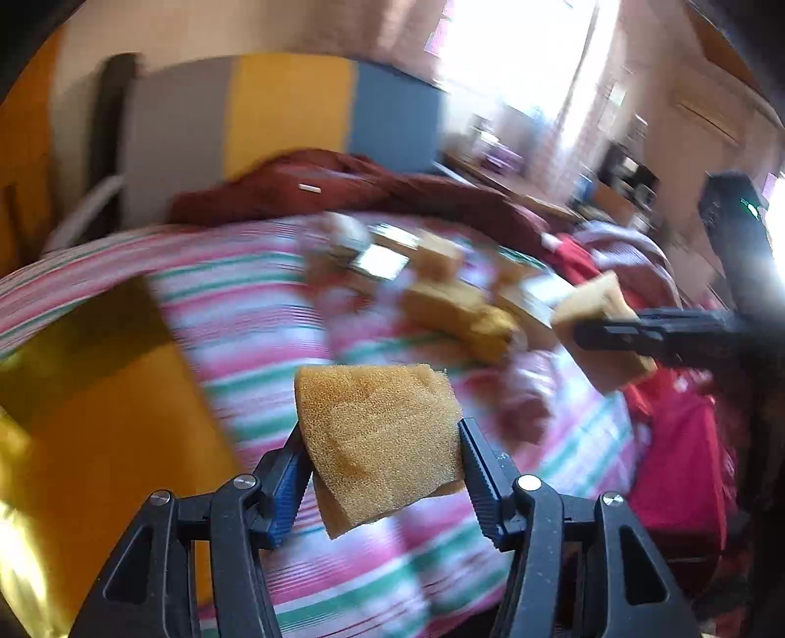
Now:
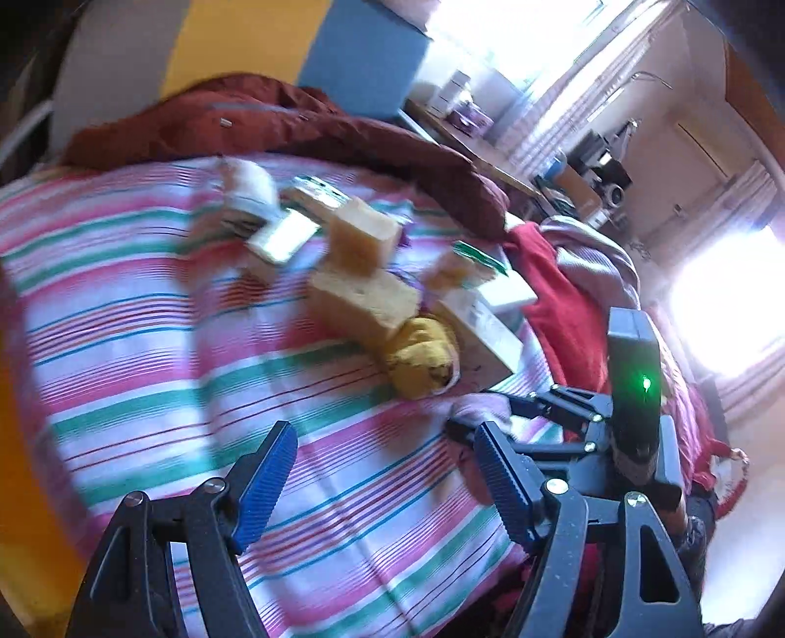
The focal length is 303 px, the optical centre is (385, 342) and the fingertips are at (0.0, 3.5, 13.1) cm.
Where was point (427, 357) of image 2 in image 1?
[497, 326]
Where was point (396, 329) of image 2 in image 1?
[473, 313]
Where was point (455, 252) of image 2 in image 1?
[506, 257]
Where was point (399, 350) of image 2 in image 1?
[477, 327]
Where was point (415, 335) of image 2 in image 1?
[487, 316]
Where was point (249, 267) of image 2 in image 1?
[358, 285]
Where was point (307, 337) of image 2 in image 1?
[409, 329]
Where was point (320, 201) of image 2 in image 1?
[397, 241]
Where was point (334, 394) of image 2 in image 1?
[434, 363]
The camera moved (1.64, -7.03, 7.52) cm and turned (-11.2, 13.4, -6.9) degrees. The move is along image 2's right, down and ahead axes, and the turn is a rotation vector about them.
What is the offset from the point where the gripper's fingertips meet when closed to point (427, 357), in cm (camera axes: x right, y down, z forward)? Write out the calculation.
In image 1: (497, 326)
Lens distortion: small
Without the rotation = (497, 326) rotated by (11.2, -13.4, 6.9) degrees = (428, 277)
Disparity in y = 277 - 357 = -80 px
Pixels from centre = 277 - 342 = -65 px
Depth = (focal length * move down - pixels from centre * move ahead) / disparity = (303 * (-7.03) - (-65) * 7.52) / (-80) = (-2130.09 - (-488.8)) / (-80) = -1641.29 / (-80) = 20.5 cm
Right of the camera = (x - centre x) * depth / focal length = (427 - 385) * 20.5 / 303 = 2.8 cm
Down from the camera = (y - centre y) * depth / focal length = (357 - 342) * 20.5 / 303 = 1.0 cm
Offset = (right, down, depth) - fingertips = (2.8, 1.0, 20.5) - (0.0, 3.5, 13.1) = (2.8, -2.5, 7.4) cm
Between the fingers? no
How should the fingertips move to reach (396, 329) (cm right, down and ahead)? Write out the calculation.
In image 1: (473, 313)
Lens distortion: small
Without the rotation = (473, 313) rotated by (11.2, -13.4, 6.9) degrees = (408, 260)
Disparity in y = 260 - 329 = -69 px
Pixels from centre = 260 - 342 = -82 px
Depth = (focal length * move down - pixels from centre * move ahead) / disparity = (303 * (-7.03) - (-82) * 7.52) / (-69) = (-2130.09 - (-616.64)) / (-69) = -1513.45 / (-69) = 21.9 cm
Right of the camera = (x - centre x) * depth / focal length = (396 - 385) * 21.9 / 303 = 0.8 cm
Down from the camera = (y - centre y) * depth / focal length = (329 - 342) * 21.9 / 303 = -0.9 cm
Offset = (right, down, depth) - fingertips = (0.8, -0.9, 21.9) - (0.0, 3.5, 13.1) = (0.8, -4.4, 8.8) cm
Between the fingers? no
